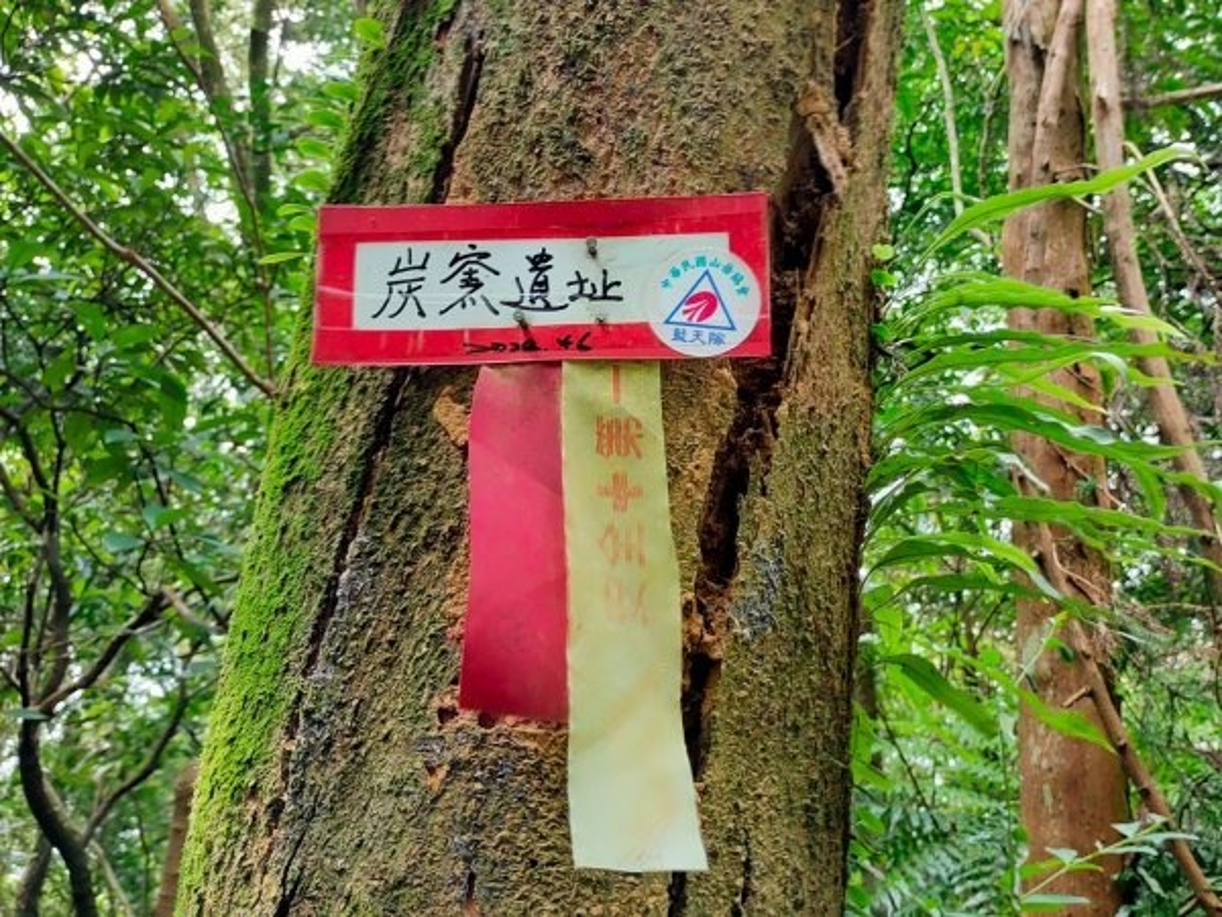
the circular logo sticker seen at (705, 302) width - 5.2 cm.
the yellow ribbon marker seen at (622, 630) size along longest axis - 21.7 cm.
the yellow ribbon marker seen at (622, 630) depth estimate - 65.8 cm.
nearer item, the circular logo sticker seen at (705, 302) vs the green leaf seen at (1047, 192) - The circular logo sticker.
the yellow ribbon marker seen at (622, 630) measured width - 4.7 cm.
object length the red sign seen at (542, 280) - 20.4 cm.
